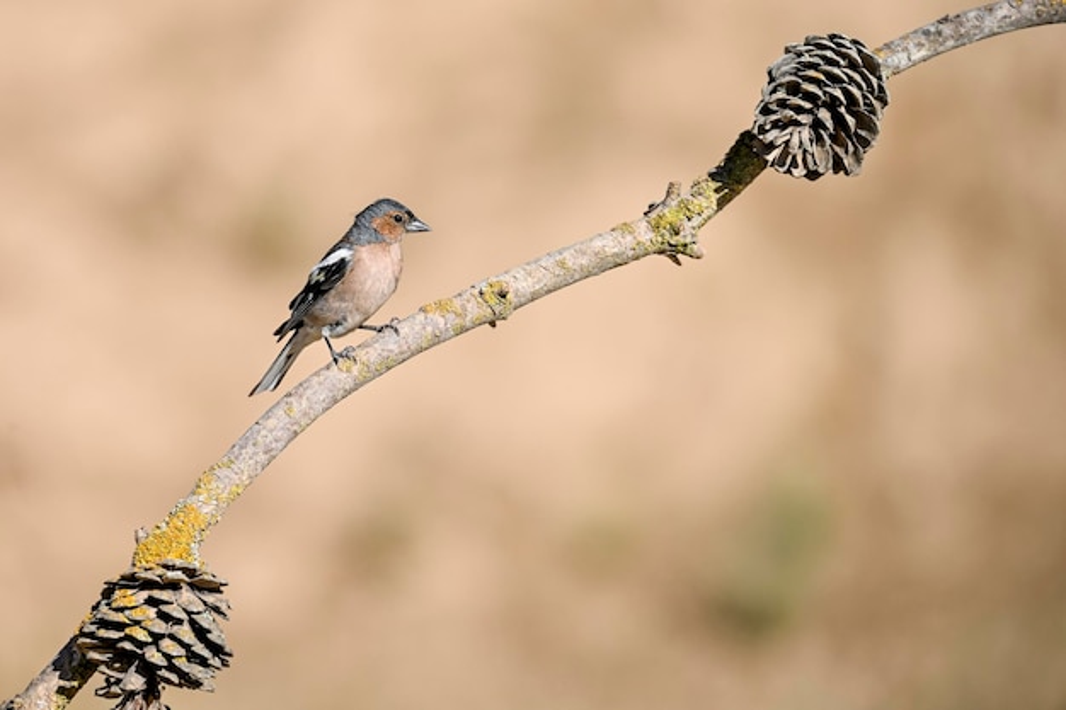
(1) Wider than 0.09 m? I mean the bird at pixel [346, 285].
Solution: No.
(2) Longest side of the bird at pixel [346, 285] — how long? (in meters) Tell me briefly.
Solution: It's about 0.15 m long.
